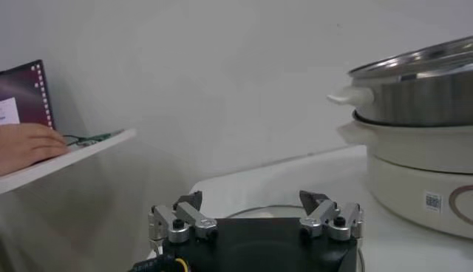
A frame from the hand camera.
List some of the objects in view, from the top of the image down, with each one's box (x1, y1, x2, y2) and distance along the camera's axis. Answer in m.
1. metal steamer pot: [327, 36, 473, 127]; 0.260 m
2. white electric cooker: [327, 36, 473, 238]; 0.283 m
3. dark red notebook: [0, 60, 55, 129]; 0.703 m

